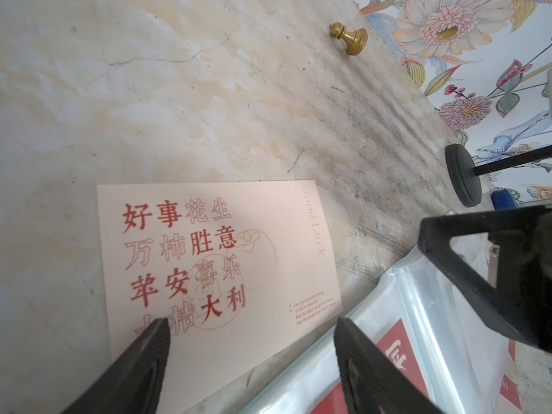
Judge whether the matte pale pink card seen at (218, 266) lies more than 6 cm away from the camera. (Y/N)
Y
